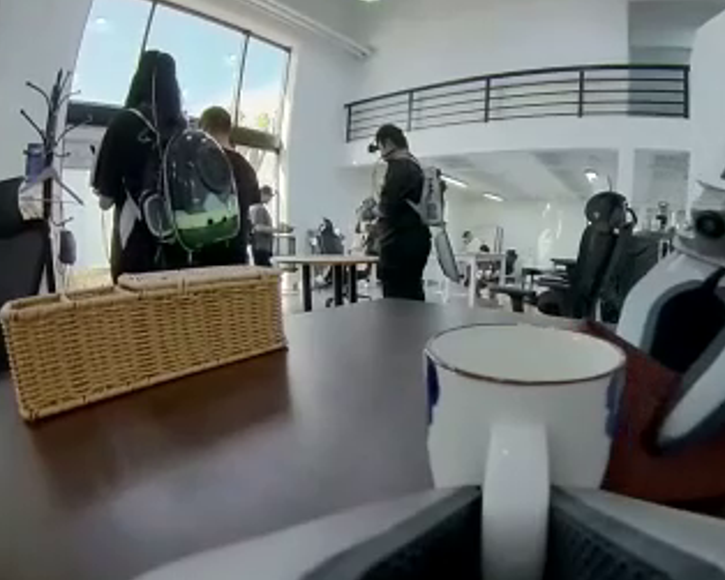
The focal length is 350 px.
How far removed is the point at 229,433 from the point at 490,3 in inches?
244.39

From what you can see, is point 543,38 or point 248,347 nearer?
point 248,347

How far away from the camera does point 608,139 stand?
11.027ft

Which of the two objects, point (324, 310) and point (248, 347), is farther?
point (324, 310)

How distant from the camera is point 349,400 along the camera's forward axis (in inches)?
12.15

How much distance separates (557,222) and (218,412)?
5.591 m

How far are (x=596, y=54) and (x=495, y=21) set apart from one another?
5.437ft

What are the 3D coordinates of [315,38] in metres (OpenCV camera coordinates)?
(-1.085, -4.256, 5.595)

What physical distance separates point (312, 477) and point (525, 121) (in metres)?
5.097

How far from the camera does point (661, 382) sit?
0.115 m

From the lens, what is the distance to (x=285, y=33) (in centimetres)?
529.2

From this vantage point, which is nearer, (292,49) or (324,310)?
(324,310)

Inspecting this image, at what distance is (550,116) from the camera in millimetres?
3868

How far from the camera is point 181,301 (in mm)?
384

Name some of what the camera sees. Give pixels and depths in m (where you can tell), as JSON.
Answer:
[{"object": "mug", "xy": [529, 403]}, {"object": "cloth", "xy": [689, 467], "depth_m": 0.103}]

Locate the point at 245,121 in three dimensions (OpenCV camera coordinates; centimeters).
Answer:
(-191.3, -256.1, 543.1)

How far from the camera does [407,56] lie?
5.348 m

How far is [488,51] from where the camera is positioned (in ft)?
14.373
